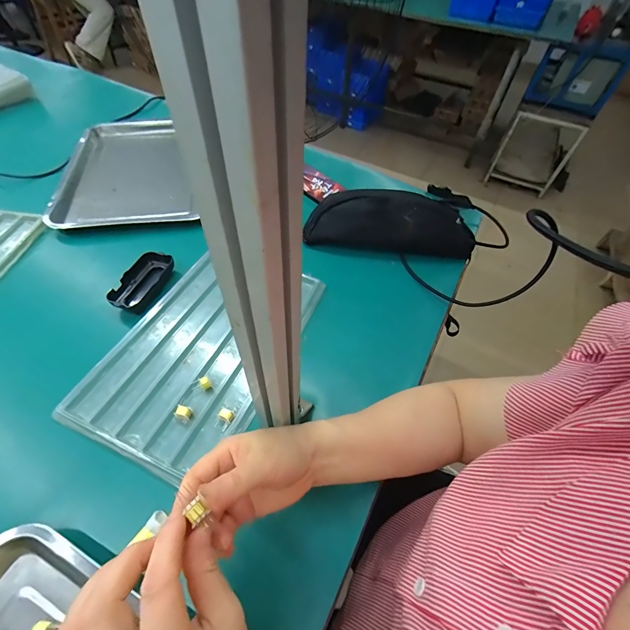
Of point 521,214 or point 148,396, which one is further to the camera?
point 521,214

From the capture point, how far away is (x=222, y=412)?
1.192 feet

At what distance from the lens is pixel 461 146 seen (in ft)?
7.88

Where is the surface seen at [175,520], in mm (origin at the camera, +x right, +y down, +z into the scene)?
(-84, 124, 190)

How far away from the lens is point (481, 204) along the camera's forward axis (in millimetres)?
1944

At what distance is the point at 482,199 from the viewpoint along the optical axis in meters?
1.96

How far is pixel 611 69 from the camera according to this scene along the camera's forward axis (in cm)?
167.4

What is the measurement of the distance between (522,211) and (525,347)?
102.1 centimetres

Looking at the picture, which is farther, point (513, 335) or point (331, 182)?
point (513, 335)

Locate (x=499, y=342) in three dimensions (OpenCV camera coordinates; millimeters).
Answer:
(758, 112, 1296)

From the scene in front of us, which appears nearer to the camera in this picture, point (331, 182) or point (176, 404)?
point (176, 404)

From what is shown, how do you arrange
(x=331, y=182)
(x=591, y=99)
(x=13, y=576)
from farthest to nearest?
(x=591, y=99) → (x=331, y=182) → (x=13, y=576)

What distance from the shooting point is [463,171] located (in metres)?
2.26

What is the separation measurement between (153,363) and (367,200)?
39.8cm

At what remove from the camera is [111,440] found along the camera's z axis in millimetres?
340

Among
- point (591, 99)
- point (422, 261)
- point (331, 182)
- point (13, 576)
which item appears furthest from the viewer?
point (591, 99)

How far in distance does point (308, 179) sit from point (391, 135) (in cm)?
202.9

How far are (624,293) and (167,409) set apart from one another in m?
2.05

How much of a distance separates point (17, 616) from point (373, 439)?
1.090 feet

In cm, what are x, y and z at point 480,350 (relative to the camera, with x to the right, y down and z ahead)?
(68.8, 14.7, 131.1)

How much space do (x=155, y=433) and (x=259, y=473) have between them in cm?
19.6

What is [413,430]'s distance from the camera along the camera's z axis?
11.94 inches

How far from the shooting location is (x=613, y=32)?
4.847 feet
